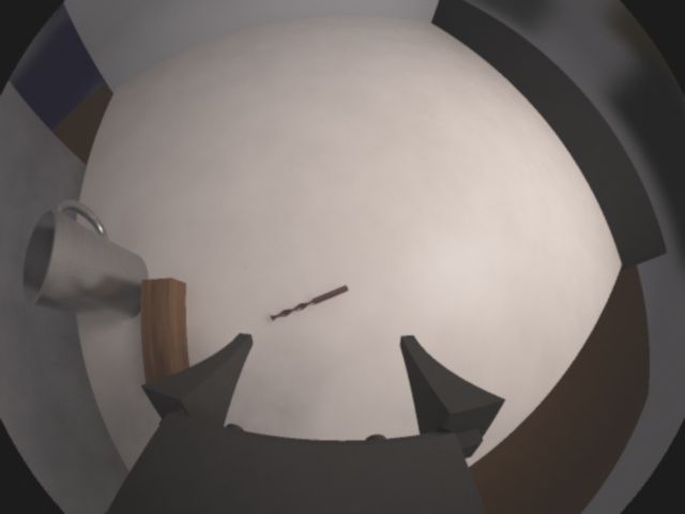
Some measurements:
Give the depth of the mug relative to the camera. It's about 9.7 cm away.
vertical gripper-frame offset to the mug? A correction of 3.7 cm up.
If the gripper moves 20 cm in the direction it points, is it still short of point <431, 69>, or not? Yes.
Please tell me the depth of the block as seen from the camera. Maybe 13.1 cm.
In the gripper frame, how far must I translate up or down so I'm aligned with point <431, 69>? You need 30.5 cm up.
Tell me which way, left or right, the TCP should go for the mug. Looks like left.
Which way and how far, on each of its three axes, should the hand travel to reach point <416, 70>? Head 12.8 cm to the right, 28.8 cm up and 25.7 cm forward.
